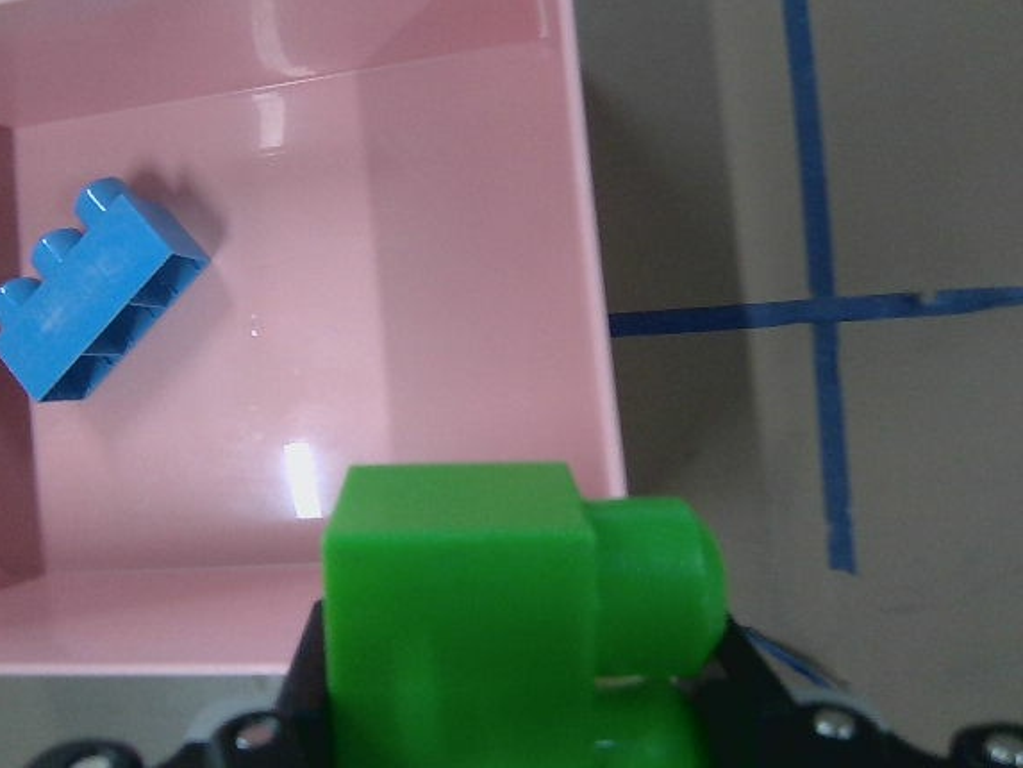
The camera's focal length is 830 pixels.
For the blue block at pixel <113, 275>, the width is six centimetres.
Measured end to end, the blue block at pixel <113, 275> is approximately ten centimetres.
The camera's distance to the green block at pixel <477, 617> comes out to twelve centimetres.
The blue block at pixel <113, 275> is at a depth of thirty-six centimetres.
